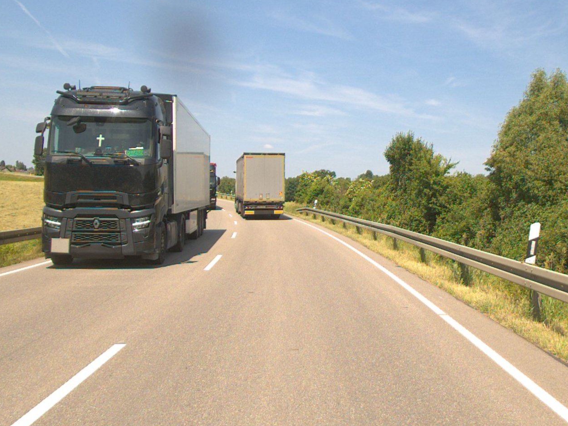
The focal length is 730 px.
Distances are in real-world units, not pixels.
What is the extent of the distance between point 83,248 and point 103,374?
10772 millimetres

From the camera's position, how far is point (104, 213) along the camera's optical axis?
55.0ft

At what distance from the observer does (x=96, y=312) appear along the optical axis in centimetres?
986

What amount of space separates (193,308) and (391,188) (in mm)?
33644

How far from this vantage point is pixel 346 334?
8285mm

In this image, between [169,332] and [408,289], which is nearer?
[169,332]

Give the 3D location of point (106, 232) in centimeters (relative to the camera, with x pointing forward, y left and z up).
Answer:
(1685, 405, -42)

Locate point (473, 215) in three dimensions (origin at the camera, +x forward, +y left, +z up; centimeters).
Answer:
(3010, -790, -10)

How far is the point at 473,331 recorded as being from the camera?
27.6 feet

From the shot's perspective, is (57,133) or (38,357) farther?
(57,133)

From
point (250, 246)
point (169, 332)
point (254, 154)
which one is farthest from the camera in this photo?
point (254, 154)

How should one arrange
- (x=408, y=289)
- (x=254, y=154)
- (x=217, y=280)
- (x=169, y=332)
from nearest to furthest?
(x=169, y=332), (x=408, y=289), (x=217, y=280), (x=254, y=154)

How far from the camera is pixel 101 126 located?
1724 centimetres

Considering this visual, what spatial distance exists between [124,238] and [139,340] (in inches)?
362

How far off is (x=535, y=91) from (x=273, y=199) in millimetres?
35825

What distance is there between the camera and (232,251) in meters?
20.9

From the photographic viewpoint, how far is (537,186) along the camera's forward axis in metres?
24.5

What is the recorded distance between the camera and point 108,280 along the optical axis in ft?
45.0

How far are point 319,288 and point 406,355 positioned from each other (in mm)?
5494

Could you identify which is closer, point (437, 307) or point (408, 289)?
point (437, 307)

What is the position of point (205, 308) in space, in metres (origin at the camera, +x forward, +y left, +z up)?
(10.24, 1.08, -1.27)

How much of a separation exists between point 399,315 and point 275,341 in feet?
7.64

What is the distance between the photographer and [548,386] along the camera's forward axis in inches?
234
